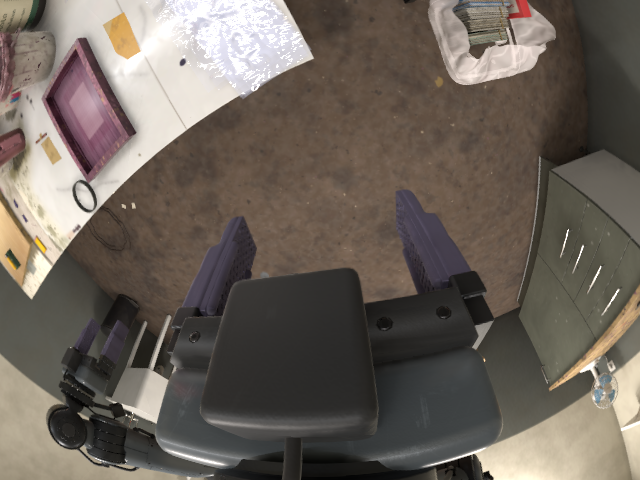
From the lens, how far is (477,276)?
0.264ft

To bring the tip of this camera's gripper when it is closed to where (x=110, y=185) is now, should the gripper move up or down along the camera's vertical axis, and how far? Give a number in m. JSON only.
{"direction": "up", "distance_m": 0.092}

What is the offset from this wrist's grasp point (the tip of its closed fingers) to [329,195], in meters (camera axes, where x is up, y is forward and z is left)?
(0.195, 1.000, -0.044)

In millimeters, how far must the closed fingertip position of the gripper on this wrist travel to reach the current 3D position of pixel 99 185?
485

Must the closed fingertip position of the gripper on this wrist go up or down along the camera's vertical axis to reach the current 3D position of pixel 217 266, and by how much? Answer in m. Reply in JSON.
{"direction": "down", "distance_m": 0.025}

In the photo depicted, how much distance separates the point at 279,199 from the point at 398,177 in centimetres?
56.7

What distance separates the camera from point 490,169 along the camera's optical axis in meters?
1.04

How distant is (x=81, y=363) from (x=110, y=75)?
0.46m

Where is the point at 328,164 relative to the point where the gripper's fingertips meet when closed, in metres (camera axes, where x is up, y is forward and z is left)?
(0.318, 0.906, -0.036)

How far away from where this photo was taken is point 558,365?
1.00 m

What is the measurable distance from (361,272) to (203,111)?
129.3cm

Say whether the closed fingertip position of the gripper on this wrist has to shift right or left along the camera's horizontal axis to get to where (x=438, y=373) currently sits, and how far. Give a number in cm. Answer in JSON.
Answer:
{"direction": "right", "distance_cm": 2.8}

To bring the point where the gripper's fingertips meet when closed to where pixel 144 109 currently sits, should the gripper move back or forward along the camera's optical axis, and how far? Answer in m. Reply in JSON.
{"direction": "forward", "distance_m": 0.124}

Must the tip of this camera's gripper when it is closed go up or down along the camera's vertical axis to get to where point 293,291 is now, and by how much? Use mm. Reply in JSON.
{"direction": "down", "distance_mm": 23}

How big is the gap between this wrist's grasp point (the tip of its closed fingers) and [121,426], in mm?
465

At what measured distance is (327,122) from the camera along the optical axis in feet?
3.12

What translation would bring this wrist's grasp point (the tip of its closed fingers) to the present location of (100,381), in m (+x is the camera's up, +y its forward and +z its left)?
(-0.237, 0.086, 0.350)

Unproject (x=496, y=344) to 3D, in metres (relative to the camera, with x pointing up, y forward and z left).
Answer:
(-0.921, 1.699, -1.556)

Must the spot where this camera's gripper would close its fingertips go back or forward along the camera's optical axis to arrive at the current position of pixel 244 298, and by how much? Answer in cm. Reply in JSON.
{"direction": "back", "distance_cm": 10.4}

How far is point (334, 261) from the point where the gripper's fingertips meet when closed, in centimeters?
126.1
